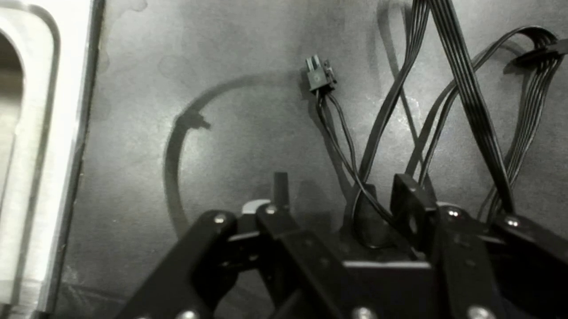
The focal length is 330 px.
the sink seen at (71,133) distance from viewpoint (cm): 20.5
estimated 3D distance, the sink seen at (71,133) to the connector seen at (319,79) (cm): 15.9
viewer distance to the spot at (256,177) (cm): 20.4
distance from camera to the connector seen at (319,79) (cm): 19.9
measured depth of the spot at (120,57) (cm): 21.2
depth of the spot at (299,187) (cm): 20.2
